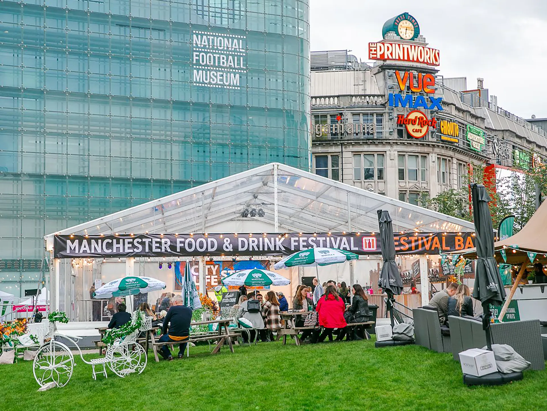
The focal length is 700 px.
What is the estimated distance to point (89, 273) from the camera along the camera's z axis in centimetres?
2364

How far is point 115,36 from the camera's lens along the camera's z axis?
40.8m

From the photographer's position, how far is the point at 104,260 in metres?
25.9

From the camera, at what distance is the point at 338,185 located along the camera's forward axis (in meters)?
22.7

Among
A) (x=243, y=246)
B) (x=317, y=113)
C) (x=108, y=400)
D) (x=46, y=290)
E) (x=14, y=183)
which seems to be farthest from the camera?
(x=317, y=113)

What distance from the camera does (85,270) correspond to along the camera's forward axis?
23.0 metres

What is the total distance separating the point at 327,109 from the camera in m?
50.3

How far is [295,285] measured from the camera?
2989 centimetres

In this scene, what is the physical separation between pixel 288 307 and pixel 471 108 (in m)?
40.3

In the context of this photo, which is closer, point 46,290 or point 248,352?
point 248,352

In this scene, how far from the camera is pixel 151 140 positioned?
40.8 meters

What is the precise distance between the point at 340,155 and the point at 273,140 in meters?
8.37

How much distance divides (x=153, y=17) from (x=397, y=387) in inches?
1446

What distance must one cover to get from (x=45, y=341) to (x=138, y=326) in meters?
4.94

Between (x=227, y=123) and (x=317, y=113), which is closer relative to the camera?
(x=227, y=123)

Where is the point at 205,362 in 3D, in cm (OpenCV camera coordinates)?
(-129, 297, 1330)

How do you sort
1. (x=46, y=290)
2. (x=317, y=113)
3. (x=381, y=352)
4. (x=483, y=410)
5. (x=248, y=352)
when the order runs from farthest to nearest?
1. (x=317, y=113)
2. (x=46, y=290)
3. (x=248, y=352)
4. (x=381, y=352)
5. (x=483, y=410)

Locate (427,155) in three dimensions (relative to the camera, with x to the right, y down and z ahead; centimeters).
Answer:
(1116, -362, 5062)

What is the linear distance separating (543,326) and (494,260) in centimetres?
230

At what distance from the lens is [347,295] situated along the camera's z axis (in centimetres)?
1992

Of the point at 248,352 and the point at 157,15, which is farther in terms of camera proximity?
the point at 157,15

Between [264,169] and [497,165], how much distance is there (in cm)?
3837

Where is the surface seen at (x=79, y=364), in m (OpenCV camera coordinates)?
(-4.05, 3.29, 14.57)
